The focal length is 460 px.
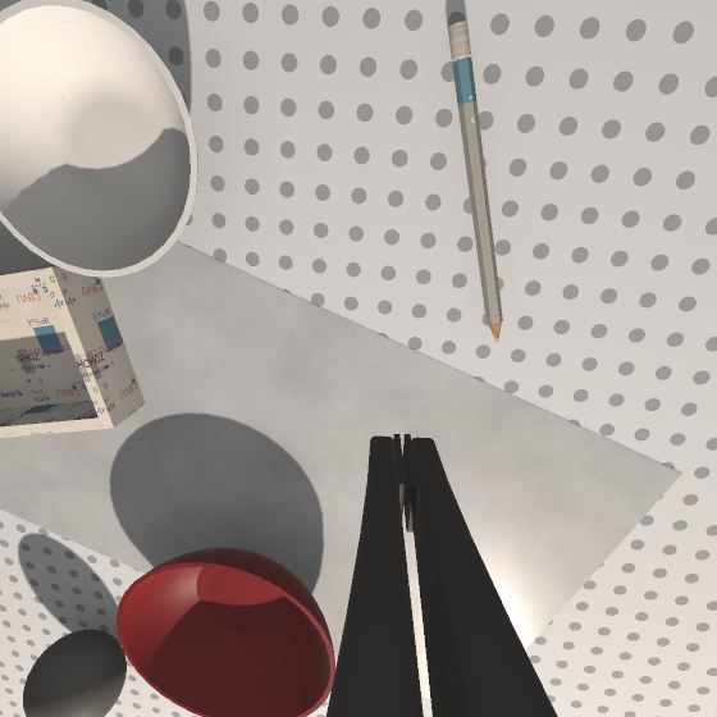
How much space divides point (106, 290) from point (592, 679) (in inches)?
14.49

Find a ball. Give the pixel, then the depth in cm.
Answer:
(76,676), 29.4 cm

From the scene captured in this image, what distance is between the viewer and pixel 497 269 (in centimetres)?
20.9

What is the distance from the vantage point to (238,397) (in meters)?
0.252

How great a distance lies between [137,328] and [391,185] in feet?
0.497

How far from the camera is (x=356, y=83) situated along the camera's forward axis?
0.191 m

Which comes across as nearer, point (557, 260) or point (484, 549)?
point (557, 260)

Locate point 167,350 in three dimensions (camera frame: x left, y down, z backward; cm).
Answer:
(10.3, -0.4, -24.8)

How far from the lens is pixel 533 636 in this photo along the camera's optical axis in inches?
11.14

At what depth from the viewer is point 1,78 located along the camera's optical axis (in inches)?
7.49

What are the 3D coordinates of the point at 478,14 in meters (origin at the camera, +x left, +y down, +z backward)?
(-0.046, -0.132, -0.177)

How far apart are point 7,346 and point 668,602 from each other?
0.399 metres

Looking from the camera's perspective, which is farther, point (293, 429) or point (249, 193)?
point (293, 429)

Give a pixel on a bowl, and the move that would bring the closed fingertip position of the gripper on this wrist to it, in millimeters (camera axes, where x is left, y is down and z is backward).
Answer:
(90,140), offset (133, -124, -94)

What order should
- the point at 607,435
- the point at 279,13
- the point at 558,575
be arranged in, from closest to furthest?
the point at 279,13
the point at 607,435
the point at 558,575

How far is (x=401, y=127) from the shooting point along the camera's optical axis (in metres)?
0.194

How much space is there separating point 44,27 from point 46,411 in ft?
0.605

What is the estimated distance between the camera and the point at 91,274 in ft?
0.676

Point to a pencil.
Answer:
(475, 172)

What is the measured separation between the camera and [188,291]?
23.4 cm

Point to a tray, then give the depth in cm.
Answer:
(48, 359), 25.7 cm
